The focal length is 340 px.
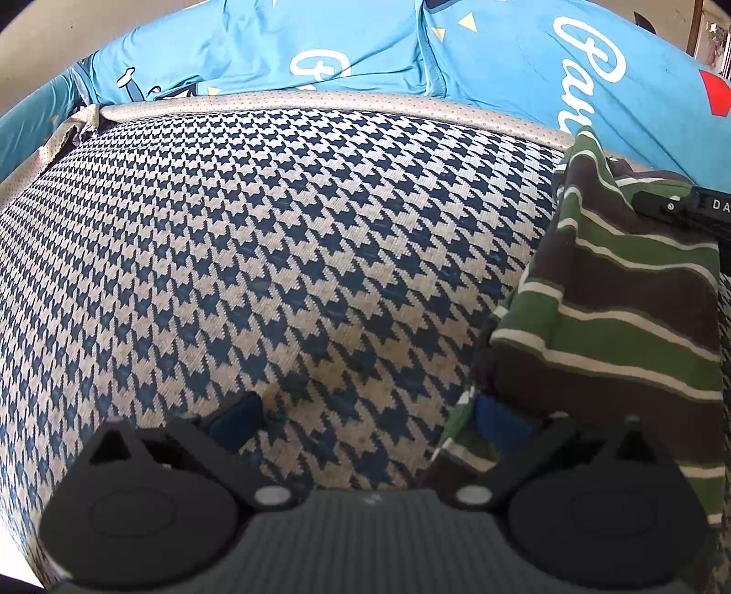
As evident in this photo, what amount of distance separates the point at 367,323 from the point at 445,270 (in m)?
0.053

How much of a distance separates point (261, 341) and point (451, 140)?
21.8 cm

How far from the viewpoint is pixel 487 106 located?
25.8 centimetres

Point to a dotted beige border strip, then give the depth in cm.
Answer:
[319,98], 29.1 cm

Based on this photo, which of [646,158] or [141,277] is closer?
[141,277]

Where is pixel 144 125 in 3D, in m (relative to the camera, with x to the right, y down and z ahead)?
(-0.320, -0.265, 0.341)

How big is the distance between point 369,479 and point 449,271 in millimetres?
113

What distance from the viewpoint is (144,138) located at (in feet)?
1.059

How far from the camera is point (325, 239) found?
0.197 metres

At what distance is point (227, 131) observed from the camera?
0.292m

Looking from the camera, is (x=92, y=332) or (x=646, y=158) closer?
(x=92, y=332)

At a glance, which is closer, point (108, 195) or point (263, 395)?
point (263, 395)

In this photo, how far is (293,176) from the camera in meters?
0.236

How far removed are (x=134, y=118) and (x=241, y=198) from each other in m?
0.347

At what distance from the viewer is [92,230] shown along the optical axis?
0.230 m

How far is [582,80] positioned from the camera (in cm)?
20.8

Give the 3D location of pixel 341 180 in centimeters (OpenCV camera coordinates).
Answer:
(-2.3, -9.6, 22.8)

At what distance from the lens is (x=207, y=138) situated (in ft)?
0.952

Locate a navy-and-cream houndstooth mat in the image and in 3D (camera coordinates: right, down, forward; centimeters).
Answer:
(273, 251), at (-5.9, -3.7, 19.4)
